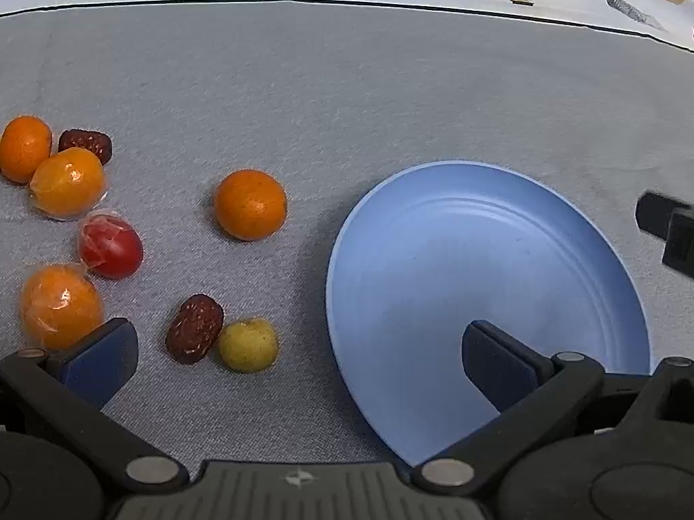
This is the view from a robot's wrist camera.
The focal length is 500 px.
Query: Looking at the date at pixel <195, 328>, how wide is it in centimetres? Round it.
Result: 2 cm
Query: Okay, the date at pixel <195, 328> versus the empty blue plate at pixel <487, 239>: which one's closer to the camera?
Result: the date
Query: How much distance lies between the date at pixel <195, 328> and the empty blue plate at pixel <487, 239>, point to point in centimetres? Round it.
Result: 18 cm
